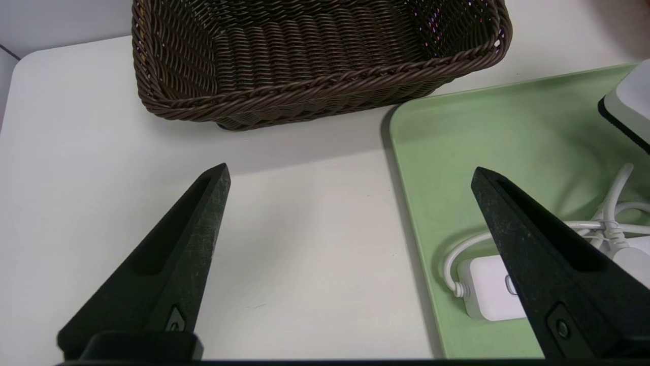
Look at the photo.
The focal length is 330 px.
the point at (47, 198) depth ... 340mm
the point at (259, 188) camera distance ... 328mm
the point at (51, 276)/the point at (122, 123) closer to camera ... the point at (51, 276)
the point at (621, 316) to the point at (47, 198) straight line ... 445mm
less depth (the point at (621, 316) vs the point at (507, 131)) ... the point at (621, 316)
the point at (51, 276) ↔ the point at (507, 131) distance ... 470mm
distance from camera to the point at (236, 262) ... 305mm
